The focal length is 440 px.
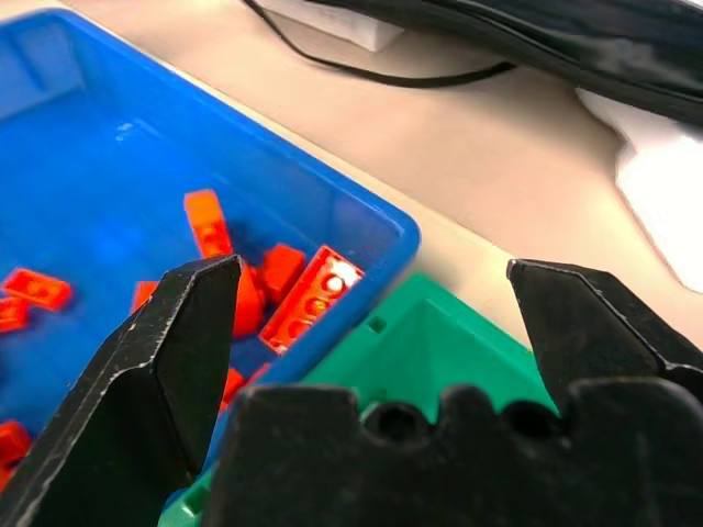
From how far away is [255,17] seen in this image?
452 millimetres

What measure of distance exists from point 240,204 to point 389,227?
11.6 centimetres

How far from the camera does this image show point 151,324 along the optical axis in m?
0.06

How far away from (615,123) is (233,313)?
0.999 feet

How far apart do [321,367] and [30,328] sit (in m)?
0.18

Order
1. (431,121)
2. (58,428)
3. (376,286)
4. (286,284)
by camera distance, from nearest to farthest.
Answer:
(58,428) → (376,286) → (286,284) → (431,121)

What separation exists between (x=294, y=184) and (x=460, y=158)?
160 mm

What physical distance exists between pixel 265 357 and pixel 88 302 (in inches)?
4.35

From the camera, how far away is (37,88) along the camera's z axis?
32.6cm

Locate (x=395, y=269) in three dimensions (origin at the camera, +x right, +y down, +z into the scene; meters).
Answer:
(0.023, 0.003, 0.201)

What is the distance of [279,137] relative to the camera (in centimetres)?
24.1

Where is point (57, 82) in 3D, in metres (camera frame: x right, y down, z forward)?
(-0.225, -0.139, 0.332)

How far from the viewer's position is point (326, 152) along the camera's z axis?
33.3 cm

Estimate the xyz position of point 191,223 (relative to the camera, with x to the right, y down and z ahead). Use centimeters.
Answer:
(-8.7, -2.2, 24.1)

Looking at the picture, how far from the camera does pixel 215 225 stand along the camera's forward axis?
0.24 meters

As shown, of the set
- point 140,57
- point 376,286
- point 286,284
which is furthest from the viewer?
point 140,57

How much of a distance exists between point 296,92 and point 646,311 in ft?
1.17

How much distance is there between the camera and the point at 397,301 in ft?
0.56

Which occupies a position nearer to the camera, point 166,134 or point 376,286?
point 376,286

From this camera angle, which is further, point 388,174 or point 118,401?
point 388,174

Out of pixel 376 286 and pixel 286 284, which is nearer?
pixel 376 286

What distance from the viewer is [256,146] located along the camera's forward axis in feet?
0.81

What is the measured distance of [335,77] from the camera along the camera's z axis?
1.283 ft
